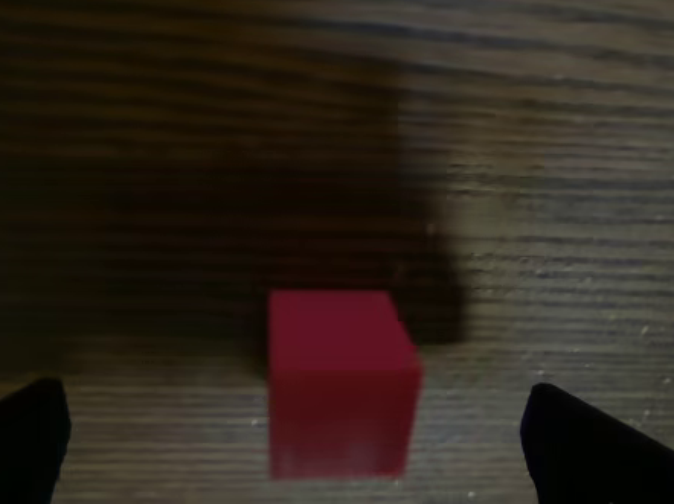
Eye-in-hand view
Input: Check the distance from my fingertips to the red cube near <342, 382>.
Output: 0.7 inches
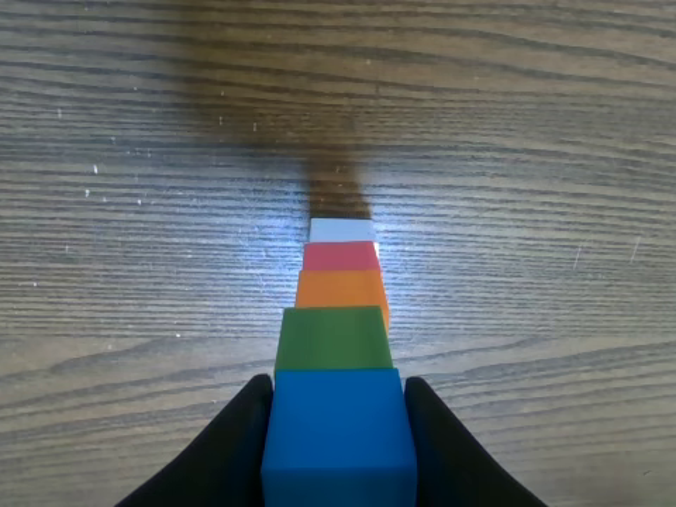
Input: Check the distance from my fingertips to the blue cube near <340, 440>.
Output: 0.9 inches
